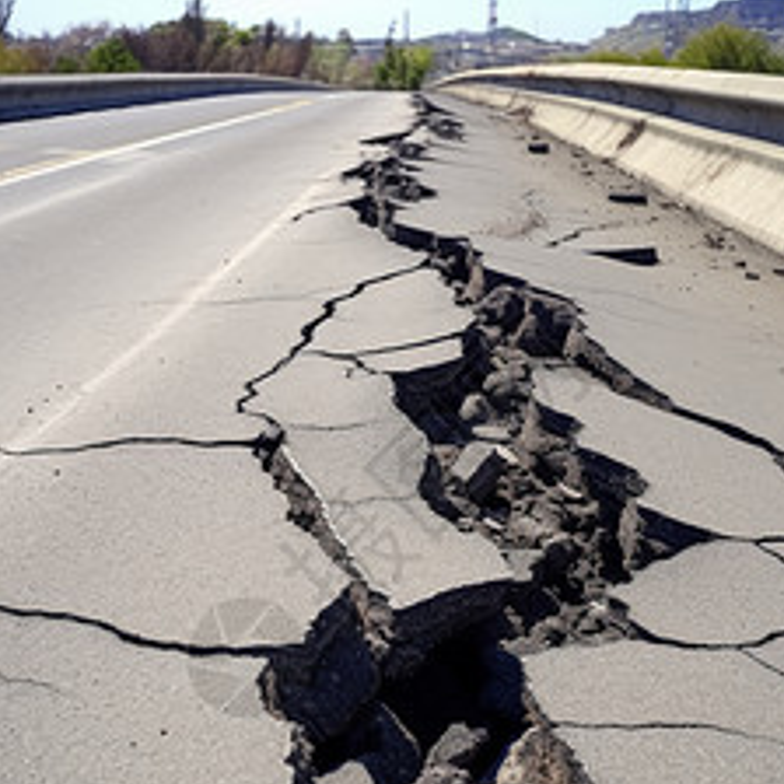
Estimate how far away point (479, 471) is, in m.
3.672
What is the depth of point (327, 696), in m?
2.398
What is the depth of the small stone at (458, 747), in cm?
238.3
